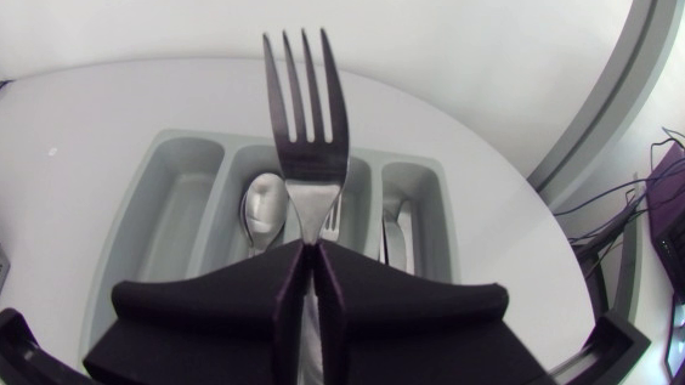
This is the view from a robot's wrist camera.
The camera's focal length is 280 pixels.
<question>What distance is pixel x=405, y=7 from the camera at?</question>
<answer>0.363 metres</answer>
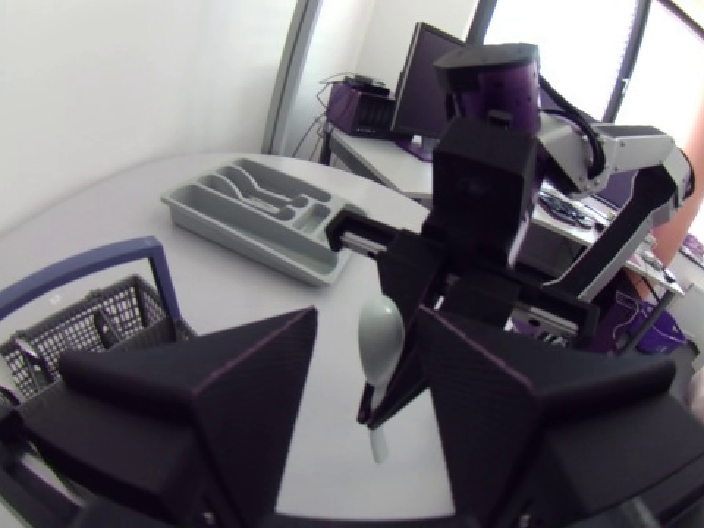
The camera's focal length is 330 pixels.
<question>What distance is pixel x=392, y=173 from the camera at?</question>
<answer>1.110 metres</answer>
